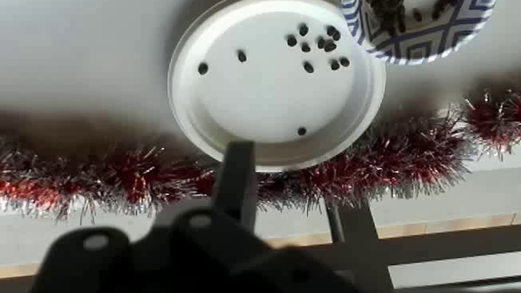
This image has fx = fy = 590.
<question>Give the depth of the blue-patterned bowl relative to the camera. Tell me briefly.</question>
<answer>Looks like 58.6 centimetres.</answer>
<question>Give me the range from the camera to the white plate at (259, 101). Tell me briefly.</question>
<answer>Looks like 63.1 centimetres.</answer>
<question>In the real world, how wide is the white plate at (259, 101)? Tell me briefly.</question>
<answer>I'd estimate 20.2 centimetres.</answer>
